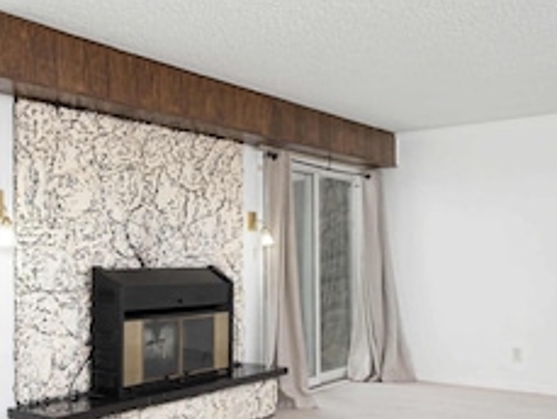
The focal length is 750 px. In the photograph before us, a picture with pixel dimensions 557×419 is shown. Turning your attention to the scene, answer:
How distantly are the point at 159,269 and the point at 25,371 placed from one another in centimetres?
127

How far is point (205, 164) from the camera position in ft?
18.8

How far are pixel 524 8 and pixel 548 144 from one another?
10.6 ft

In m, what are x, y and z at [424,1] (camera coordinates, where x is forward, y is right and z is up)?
(3.90, 0.69, 1.01)

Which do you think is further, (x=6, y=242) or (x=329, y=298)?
(x=329, y=298)

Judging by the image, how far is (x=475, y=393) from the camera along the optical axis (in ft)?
22.7

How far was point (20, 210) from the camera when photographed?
421cm

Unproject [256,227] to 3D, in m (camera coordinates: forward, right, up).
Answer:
(6.33, -0.21, -0.16)

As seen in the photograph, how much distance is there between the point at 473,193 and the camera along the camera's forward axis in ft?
24.4

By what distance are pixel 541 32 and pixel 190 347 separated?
290 centimetres

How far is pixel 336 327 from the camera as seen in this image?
24.8 feet

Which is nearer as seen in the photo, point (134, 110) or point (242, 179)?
point (134, 110)

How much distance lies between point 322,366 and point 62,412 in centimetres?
373

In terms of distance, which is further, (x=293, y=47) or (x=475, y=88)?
(x=475, y=88)

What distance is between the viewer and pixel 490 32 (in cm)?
450

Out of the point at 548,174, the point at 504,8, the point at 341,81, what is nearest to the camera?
the point at 504,8

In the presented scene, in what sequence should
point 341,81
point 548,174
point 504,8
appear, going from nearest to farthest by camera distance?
point 504,8
point 341,81
point 548,174

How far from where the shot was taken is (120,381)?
4.44 m

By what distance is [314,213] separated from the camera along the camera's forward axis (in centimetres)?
726

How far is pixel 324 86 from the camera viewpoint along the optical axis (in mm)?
5694

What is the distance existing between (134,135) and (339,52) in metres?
1.44

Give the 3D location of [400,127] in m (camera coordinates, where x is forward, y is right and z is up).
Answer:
(7.57, 1.13, 0.77)

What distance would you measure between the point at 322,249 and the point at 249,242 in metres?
1.32
